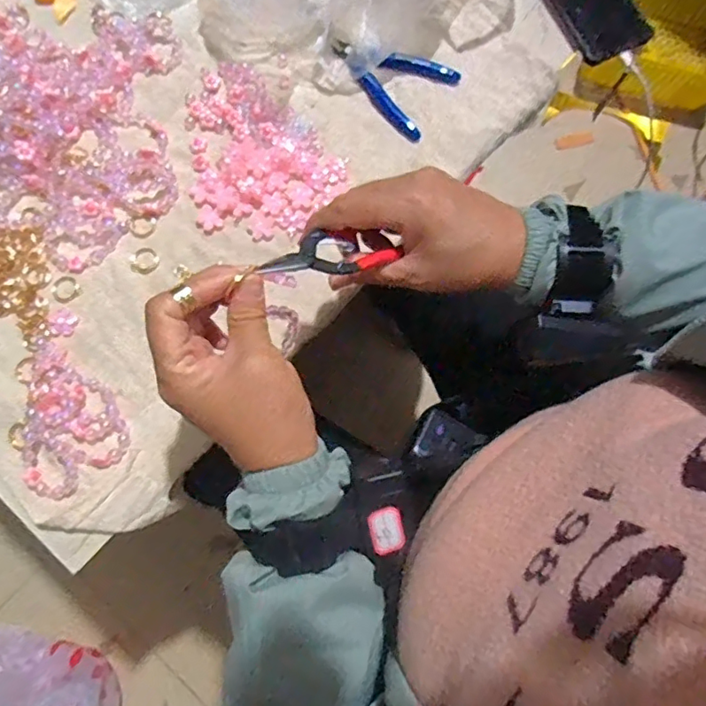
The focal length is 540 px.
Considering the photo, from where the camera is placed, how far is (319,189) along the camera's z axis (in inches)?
19.00

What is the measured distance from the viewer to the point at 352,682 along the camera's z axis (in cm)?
29.9

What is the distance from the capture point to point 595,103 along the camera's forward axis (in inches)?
42.39

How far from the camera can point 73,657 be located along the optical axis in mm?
850

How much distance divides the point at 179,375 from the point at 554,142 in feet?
3.322

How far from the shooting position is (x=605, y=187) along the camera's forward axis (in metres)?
1.067

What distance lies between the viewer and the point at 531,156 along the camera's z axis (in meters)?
1.063

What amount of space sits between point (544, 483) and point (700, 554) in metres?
0.099

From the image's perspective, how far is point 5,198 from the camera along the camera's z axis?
0.468 m

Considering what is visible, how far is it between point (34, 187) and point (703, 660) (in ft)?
1.779

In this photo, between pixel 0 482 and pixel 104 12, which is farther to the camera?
pixel 104 12

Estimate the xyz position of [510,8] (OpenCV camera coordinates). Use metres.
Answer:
(0.156, -0.342, 0.522)

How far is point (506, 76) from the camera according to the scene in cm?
51.1

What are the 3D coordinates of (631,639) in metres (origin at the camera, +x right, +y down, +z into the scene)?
(0.092, 0.095, 0.182)

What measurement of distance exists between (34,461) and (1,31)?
1.274 ft

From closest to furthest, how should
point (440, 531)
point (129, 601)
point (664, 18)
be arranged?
point (440, 531)
point (129, 601)
point (664, 18)

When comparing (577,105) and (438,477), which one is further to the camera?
(577,105)

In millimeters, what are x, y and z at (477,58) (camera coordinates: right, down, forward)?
(121, -286, 514)

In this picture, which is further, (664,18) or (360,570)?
(664,18)

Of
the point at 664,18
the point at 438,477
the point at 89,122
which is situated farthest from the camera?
the point at 664,18

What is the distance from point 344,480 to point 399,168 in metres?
0.303

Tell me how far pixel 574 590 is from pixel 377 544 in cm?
13.5

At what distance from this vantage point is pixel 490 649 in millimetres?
234
